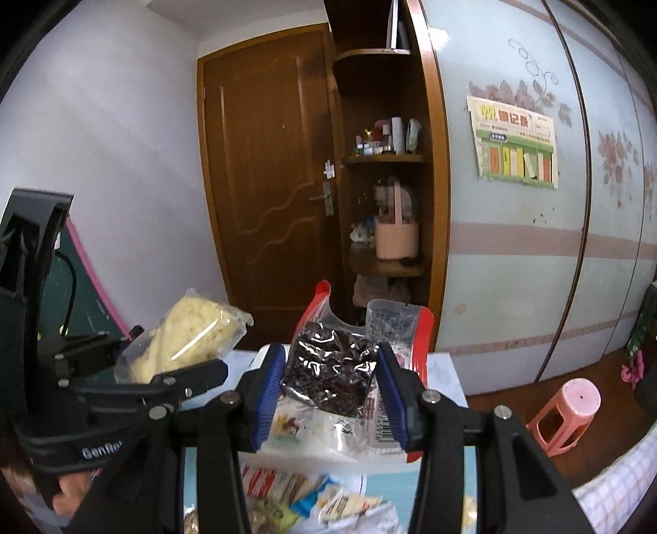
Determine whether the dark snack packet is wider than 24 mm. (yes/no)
Yes
